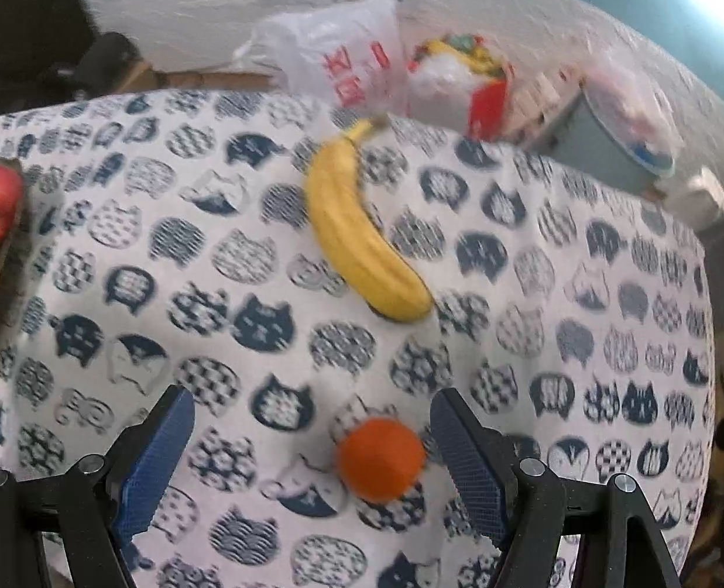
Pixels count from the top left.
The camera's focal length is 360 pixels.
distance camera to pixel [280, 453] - 195 mm
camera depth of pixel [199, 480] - 179 mm
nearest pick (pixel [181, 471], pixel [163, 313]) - pixel [181, 471]
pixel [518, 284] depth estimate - 249 mm
